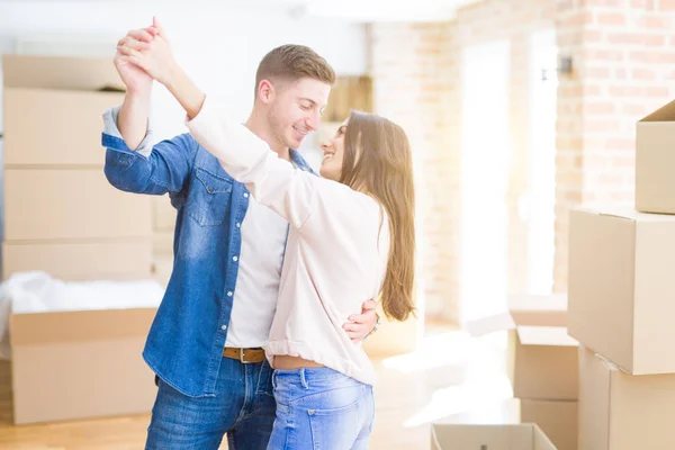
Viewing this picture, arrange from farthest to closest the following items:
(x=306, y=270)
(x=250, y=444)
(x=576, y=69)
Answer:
1. (x=576, y=69)
2. (x=250, y=444)
3. (x=306, y=270)

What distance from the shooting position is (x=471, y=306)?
239 inches

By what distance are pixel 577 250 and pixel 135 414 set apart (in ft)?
8.44

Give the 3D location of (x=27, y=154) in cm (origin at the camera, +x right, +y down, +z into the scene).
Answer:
(-163, -37, 425)

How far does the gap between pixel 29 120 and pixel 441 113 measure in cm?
321

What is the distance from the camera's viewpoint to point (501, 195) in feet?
19.4

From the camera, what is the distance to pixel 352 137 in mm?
1772

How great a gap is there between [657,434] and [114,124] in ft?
4.56

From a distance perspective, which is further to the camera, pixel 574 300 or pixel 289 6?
pixel 289 6

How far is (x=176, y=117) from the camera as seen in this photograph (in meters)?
6.14

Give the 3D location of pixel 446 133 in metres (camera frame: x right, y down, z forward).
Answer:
(0.85, -0.71, 6.29)

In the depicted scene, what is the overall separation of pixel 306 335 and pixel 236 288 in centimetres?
30

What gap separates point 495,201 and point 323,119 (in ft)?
4.99

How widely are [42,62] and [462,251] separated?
3.23m

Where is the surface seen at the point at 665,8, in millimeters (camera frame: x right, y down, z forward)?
(1661, -1097, 4086)

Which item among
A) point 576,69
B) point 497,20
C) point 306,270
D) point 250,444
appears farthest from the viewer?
point 497,20

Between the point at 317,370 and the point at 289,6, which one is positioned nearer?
the point at 317,370

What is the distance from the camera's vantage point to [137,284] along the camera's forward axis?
177 inches

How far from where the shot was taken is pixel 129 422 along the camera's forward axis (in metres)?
3.82

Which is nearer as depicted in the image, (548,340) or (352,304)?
(352,304)

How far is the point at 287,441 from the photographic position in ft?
5.13

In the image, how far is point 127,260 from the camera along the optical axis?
453cm

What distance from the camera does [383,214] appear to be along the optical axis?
1.68 m
